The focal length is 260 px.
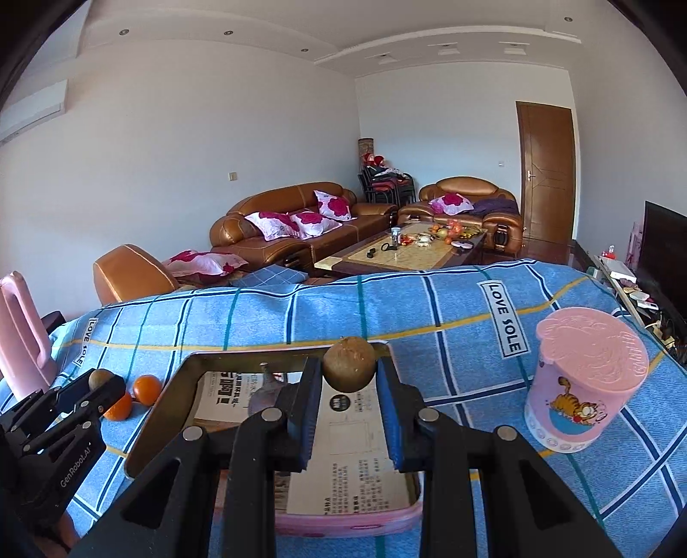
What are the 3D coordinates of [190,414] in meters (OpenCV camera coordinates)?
(-0.155, 0.118, 0.210)

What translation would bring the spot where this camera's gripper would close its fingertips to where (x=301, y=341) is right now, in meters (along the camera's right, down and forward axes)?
(-0.048, 0.011, 0.140)

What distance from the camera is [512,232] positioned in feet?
8.033

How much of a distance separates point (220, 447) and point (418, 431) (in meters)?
0.061

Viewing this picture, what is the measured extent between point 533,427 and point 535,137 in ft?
13.824

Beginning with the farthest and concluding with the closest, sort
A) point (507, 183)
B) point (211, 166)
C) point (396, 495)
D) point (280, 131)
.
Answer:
point (507, 183) → point (280, 131) → point (211, 166) → point (396, 495)

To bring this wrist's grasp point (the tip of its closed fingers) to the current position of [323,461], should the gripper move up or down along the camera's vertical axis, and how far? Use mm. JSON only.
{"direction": "down", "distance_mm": 87}

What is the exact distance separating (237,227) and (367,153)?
2759 mm

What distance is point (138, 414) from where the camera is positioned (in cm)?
20.1

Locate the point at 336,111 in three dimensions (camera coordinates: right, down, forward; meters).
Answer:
(-0.155, -2.835, 3.362)

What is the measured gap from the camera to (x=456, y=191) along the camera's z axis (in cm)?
317.2

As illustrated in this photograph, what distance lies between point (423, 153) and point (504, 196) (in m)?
1.448

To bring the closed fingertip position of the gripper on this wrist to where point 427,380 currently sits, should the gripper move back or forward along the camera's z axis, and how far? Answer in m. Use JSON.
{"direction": "forward", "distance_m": 0.104}

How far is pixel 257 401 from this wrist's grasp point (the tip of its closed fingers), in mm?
93

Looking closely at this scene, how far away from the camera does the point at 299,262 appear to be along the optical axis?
204.6 centimetres

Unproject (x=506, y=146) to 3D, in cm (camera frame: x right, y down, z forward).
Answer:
(230.0, -215.4, 284.4)

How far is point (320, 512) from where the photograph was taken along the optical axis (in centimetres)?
13.0

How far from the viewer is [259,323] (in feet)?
0.937

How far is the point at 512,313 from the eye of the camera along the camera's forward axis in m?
0.252

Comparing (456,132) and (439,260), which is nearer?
(439,260)

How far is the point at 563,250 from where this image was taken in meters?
2.762

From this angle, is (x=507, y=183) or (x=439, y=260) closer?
(x=439, y=260)

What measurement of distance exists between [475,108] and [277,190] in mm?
3104

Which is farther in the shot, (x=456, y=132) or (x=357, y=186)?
(x=357, y=186)

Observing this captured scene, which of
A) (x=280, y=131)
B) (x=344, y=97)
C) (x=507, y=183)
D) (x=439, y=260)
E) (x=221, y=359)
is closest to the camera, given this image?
(x=221, y=359)

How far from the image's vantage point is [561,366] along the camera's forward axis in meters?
0.121

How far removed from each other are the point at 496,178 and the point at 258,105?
332.4 cm
